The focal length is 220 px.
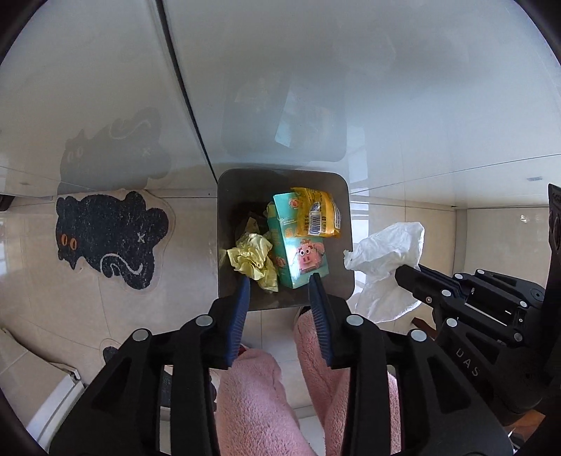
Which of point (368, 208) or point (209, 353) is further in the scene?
point (368, 208)

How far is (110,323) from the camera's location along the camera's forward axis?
21.33 inches

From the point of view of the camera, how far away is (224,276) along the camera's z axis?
274mm

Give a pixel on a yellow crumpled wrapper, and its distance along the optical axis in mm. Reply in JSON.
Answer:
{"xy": [254, 261], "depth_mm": 340}

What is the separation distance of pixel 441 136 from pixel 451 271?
43.82 inches

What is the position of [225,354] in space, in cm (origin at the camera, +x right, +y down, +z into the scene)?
(-1.9, 4.5, 6.4)

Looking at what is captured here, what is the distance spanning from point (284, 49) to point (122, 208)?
27.34 inches

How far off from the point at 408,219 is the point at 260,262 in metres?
0.730

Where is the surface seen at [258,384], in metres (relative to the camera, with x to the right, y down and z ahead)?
(-0.047, 0.340, 0.368)

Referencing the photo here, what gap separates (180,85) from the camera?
106 mm

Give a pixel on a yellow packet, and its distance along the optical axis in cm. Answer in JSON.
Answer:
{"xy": [317, 218], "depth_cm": 32.1}

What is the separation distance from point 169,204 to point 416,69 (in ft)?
2.174

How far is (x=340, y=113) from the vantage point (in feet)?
0.499

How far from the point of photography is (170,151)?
0.240 metres

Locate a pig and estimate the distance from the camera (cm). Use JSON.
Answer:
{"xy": [298, 253], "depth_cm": 32.9}

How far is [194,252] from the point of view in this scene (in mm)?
618

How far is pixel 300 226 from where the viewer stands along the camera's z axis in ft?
1.064

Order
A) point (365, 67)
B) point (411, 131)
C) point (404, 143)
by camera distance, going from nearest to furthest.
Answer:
1. point (365, 67)
2. point (411, 131)
3. point (404, 143)

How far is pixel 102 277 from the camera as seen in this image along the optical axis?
538mm

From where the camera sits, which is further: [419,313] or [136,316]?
[419,313]
